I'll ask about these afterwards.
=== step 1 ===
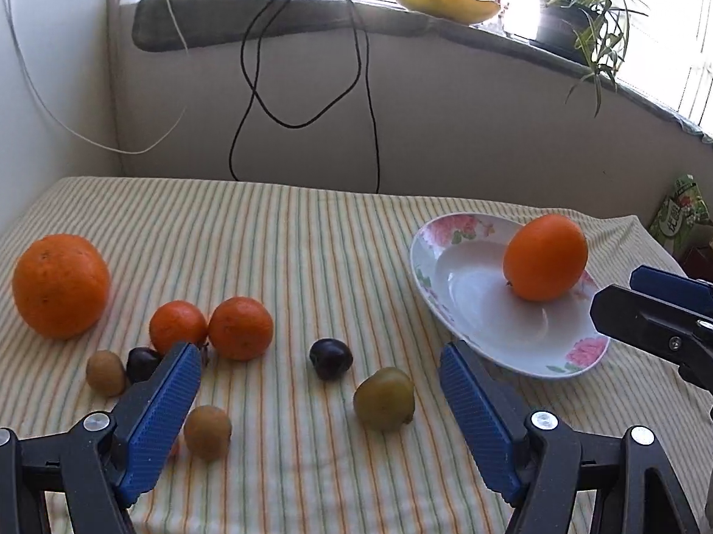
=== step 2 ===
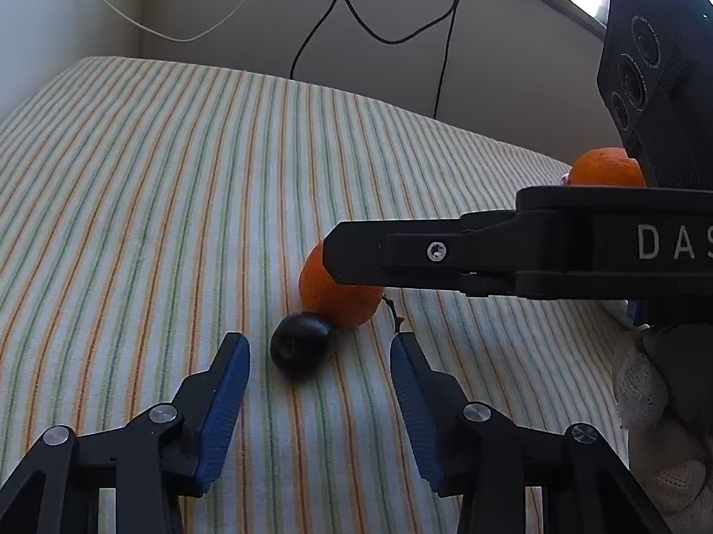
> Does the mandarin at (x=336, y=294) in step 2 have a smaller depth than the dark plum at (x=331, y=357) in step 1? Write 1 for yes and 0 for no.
1
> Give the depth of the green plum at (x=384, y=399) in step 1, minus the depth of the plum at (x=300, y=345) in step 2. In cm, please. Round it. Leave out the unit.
6
